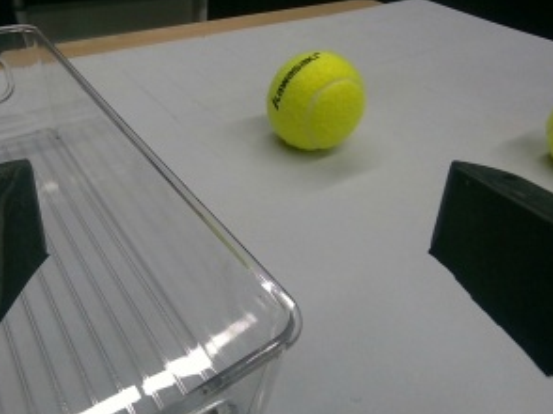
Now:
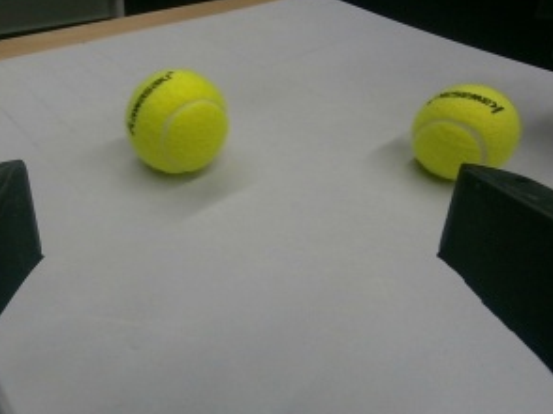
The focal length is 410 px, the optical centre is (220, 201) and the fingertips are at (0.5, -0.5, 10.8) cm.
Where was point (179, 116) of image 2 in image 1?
[326, 93]
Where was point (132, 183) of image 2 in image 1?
[267, 156]
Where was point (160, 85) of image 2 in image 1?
[309, 63]
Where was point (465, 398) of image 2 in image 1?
out of view
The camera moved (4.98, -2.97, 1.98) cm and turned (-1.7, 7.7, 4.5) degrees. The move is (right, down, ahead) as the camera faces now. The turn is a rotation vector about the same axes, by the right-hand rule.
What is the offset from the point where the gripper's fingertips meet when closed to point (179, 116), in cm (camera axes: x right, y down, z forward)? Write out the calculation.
Same point in image 1: (326, 93)
Lens distortion: small
With the camera's turn undone = (326, 93) rotated by (1.7, -7.7, -4.5) degrees = (261, 77)
Disparity in x = 261 - 179 = 82 px
Pixels from centre = 261 - 220 = 41 px
Depth = (focal length · move right - pixels from centre · move ahead) / disparity = (410 · 4.98 - 41 · 1.98) / 82 = (2041.8 - 81.18) / 82 = 1960.62 / 82 = 23.9 cm
Right of the camera = (x - centre x) · depth / focal length = (179 - 220) · 23.9 / 410 = -2.4 cm
Down from the camera = (y - centre y) · depth / focal length = (116 - 201) · 23.9 / 410 = -5.0 cm
Offset = (right, down, depth) - fingertips = (-2.4, -5.0, 23.9) - (0.5, -0.5, 10.8) = (-2.9, -4.5, 13.1) cm
Between the fingers? no
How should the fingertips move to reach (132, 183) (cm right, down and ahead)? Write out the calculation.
Same point in image 1: (267, 156)
Lens distortion: small
With the camera's turn undone = (267, 156) rotated by (1.7, -7.7, -4.5) degrees = (208, 143)
Disparity in x = 208 - 132 = 76 px
Pixels from centre = 208 - 220 = -12 px
Depth = (focal length · move right - pixels from centre · move ahead) / disparity = (410 · 4.98 - (-12) · 1.98) / 76 = (2041.8 - (-23.76)) / 76 = 2065.56 / 76 = 27.2 cm
Right of the camera = (x - centre x) · depth / focal length = (132 - 220) · 27.2 / 410 = -5.8 cm
Down from the camera = (y - centre y) · depth / focal length = (183 - 201) · 27.2 / 410 = -1.2 cm
Offset = (right, down, depth) - fingertips = (-5.8, -1.2, 27.2) - (0.5, -0.5, 10.8) = (-6.3, -0.7, 16.4) cm
Between the fingers? no
